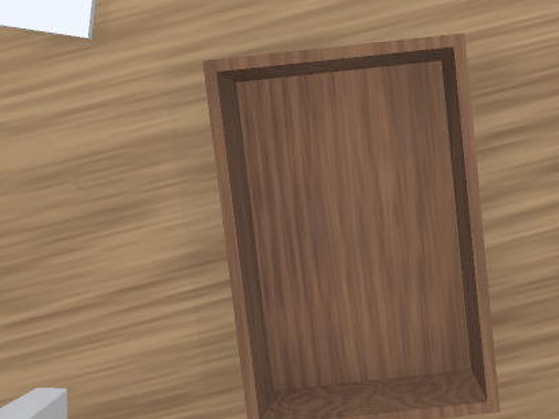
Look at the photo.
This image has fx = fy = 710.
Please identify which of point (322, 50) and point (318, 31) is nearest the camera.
point (322, 50)
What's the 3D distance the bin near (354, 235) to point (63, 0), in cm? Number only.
20.1
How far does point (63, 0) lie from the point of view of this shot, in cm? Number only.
39.8
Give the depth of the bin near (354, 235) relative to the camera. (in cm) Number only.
39.2
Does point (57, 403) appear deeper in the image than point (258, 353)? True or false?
False
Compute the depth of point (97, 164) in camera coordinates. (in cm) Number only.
40.8
